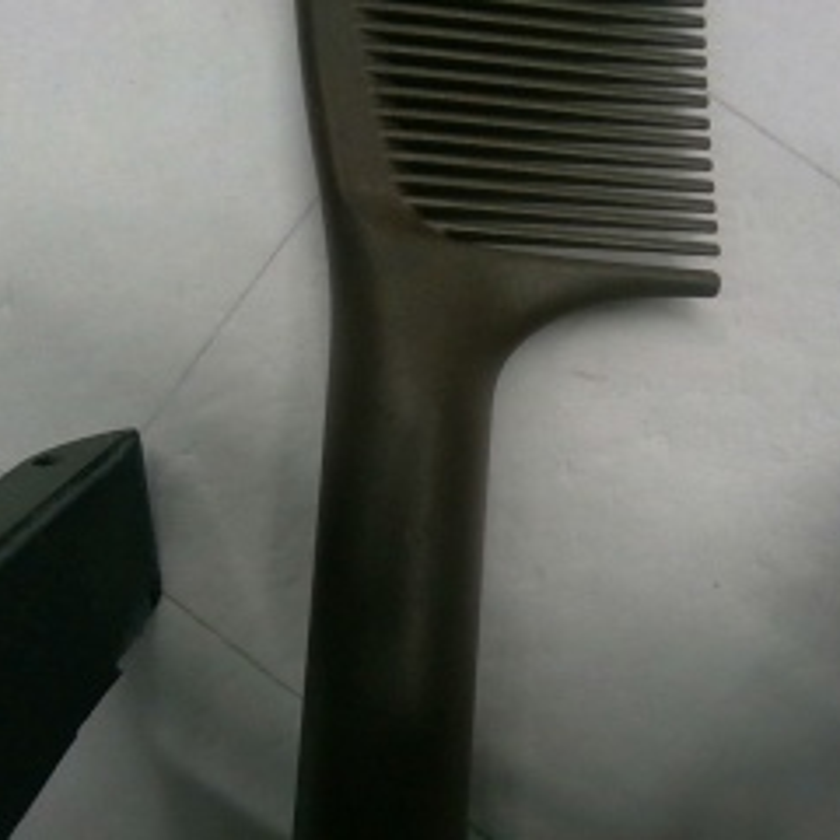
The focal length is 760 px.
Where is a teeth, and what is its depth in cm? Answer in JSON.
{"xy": [544, 99], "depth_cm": 9.3}
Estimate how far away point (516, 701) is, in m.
0.095
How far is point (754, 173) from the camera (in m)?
0.098
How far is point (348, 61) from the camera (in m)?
0.091
